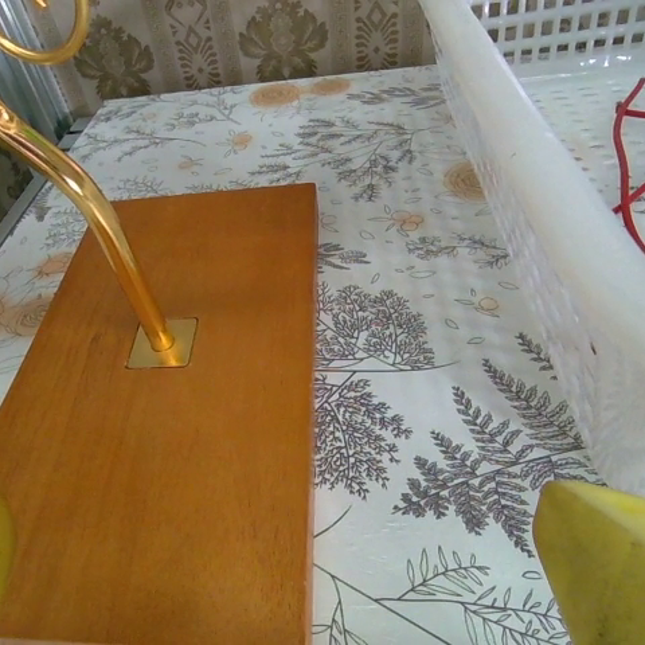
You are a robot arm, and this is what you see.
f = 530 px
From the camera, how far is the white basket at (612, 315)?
7.7 cm.

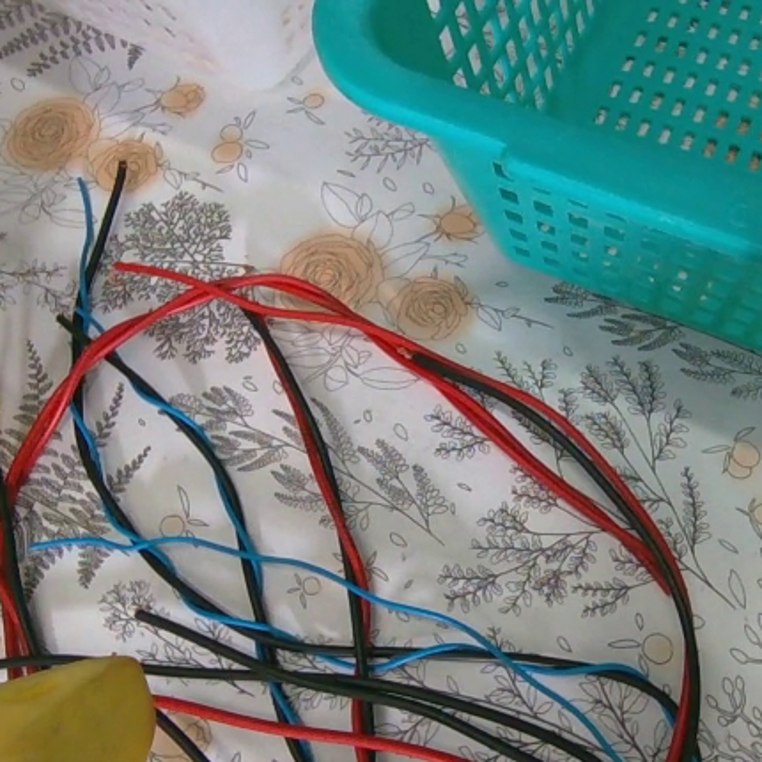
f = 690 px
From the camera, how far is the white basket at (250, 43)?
25.6 cm.

